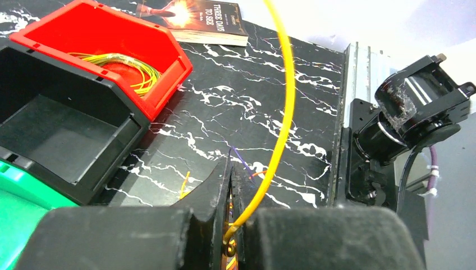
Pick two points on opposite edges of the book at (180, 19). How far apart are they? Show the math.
Real size ≈ 20.0 cm
Edges: (138, 16), (242, 24)
Size in pixels = √((242 − 138)² + (24 − 16)²) = 104 px
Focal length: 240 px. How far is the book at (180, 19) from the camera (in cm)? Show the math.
Depth = focal length × real size ÷ size in pixels = 240 × 20.0 ÷ 104 = 46.2 cm
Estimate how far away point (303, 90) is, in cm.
43.4
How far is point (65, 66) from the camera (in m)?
0.27
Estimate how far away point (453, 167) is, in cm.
39.3
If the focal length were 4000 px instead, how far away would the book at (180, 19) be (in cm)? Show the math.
Depth = focal length × real size ÷ size in pixels = 4000 × 20.0 ÷ 104 = 769.2 cm
